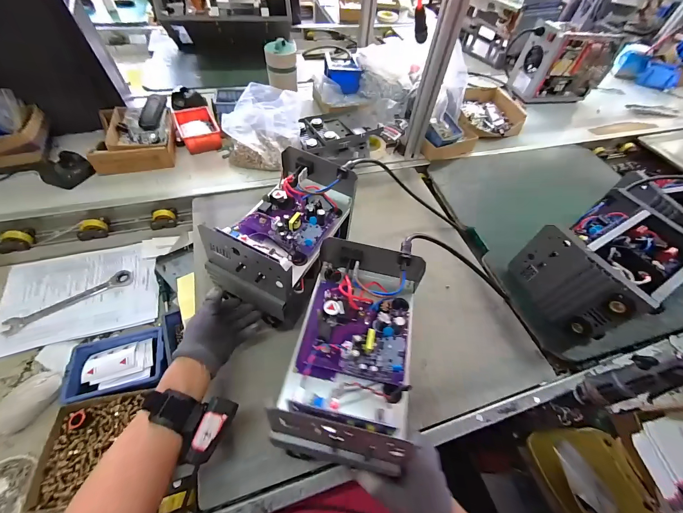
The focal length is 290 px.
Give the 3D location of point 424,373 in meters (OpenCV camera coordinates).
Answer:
(0.141, 0.198, 0.488)

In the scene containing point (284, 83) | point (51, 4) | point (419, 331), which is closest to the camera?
point (419, 331)

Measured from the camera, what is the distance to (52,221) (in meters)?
0.639

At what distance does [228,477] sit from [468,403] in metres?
0.378

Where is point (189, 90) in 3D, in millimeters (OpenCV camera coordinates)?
(-465, -507, 878)

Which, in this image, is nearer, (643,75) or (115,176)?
(115,176)

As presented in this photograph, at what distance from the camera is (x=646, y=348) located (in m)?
0.571

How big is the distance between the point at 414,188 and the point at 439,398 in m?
0.521

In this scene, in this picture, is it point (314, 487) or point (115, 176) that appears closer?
point (314, 487)

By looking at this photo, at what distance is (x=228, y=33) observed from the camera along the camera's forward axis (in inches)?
40.30

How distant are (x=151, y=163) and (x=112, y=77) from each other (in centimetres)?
30.2

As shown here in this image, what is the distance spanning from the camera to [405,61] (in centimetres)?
90.5

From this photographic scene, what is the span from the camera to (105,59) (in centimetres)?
75.0

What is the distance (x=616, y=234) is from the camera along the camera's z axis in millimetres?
496

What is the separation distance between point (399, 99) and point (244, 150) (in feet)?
1.618

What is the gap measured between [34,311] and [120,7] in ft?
4.804

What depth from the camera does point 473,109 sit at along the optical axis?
0.981 metres

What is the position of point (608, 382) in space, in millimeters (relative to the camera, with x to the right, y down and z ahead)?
(400, 189, 431)

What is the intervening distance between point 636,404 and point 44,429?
3.195ft

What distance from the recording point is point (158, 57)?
3.573 ft

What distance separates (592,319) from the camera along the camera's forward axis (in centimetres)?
50.3

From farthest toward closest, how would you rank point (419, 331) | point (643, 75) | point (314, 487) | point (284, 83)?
point (643, 75) > point (284, 83) > point (419, 331) > point (314, 487)

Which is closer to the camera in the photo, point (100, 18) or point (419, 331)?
point (419, 331)
